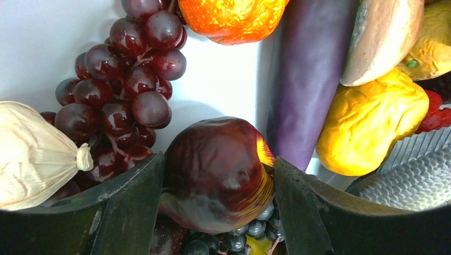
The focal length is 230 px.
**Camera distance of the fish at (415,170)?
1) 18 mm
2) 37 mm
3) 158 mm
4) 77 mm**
3)

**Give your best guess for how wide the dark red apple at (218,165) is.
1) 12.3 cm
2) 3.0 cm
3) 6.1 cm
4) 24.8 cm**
3)

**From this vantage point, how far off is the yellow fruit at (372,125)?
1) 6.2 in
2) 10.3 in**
1)

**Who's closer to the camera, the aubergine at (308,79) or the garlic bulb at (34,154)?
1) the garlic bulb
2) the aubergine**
1)

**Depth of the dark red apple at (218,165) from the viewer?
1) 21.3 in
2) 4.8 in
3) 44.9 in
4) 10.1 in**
2)

